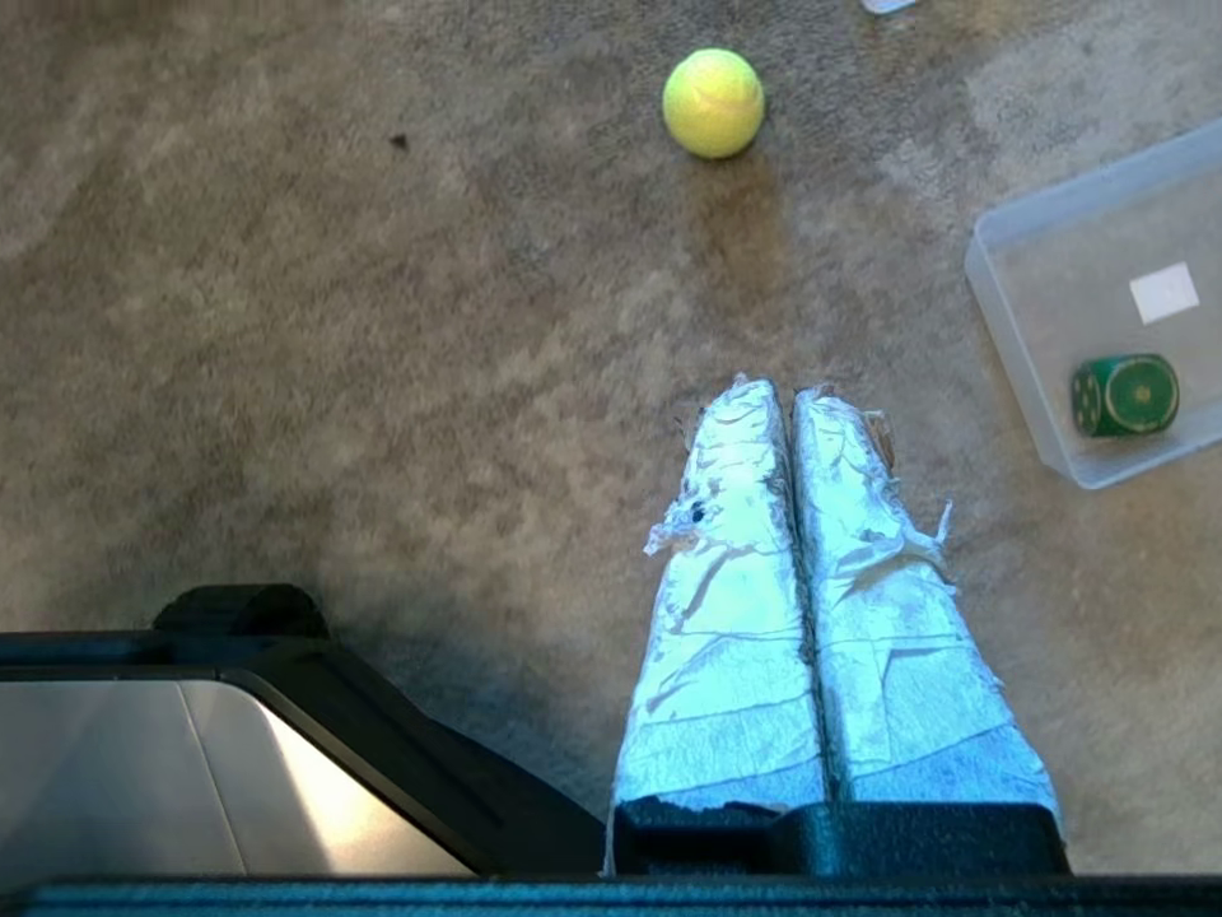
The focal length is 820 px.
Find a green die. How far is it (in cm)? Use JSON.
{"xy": [1127, 390], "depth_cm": 50.4}
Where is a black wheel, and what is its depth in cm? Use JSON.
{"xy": [267, 609], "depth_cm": 51.4}
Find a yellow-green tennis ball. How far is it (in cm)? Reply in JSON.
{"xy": [714, 87], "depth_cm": 50.6}
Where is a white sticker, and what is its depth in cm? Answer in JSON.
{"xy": [1161, 291], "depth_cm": 55.1}
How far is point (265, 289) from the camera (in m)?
0.582
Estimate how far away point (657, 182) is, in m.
0.567
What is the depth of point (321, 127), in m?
0.578
